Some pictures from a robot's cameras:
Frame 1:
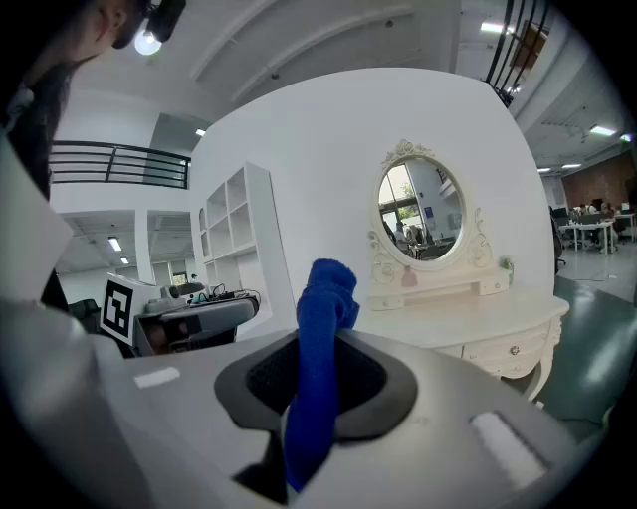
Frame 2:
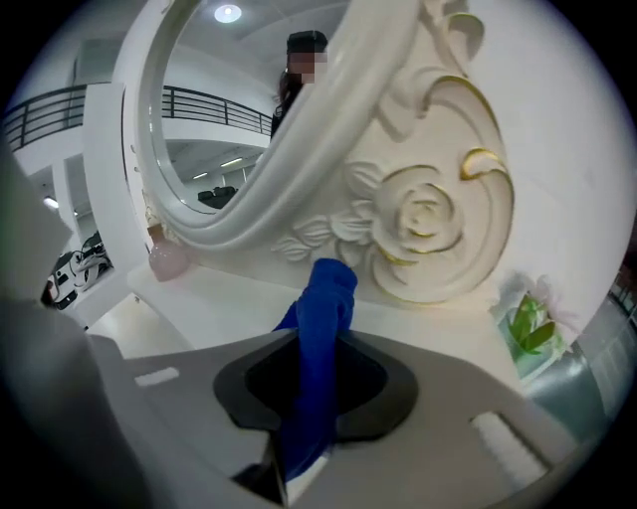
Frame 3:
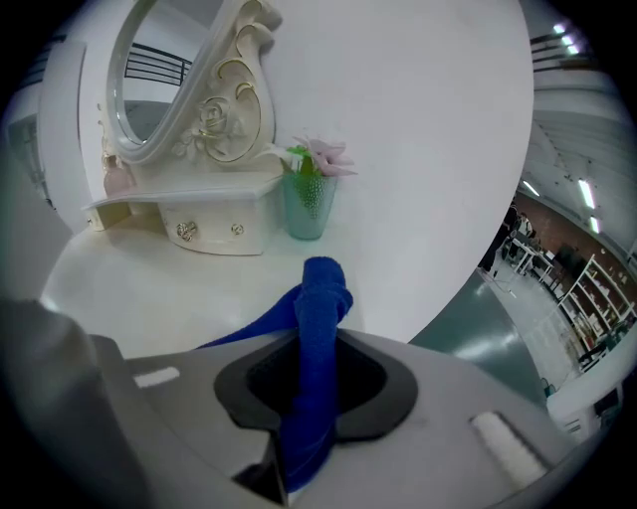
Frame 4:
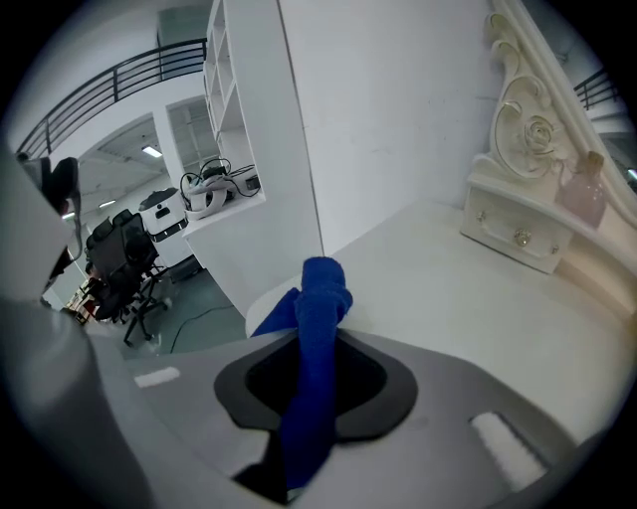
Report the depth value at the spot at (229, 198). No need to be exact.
82 cm.
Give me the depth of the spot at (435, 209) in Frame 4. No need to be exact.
28 cm.
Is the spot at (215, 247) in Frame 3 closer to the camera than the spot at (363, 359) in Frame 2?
No.
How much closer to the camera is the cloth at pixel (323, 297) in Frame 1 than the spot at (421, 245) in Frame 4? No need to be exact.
10 cm.
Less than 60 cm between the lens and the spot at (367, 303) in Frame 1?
No.
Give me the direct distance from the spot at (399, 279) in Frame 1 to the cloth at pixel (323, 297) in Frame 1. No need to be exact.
80 cm.
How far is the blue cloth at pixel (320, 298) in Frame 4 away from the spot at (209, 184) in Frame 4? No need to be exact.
81 cm.
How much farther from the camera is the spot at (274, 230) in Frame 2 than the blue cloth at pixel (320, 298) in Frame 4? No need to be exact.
6 cm.
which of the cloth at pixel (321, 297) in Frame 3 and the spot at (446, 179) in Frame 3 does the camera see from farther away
The spot at (446, 179) in Frame 3.
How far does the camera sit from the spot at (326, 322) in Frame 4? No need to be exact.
8 cm.
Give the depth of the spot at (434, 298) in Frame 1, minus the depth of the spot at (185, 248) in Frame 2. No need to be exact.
41 cm.
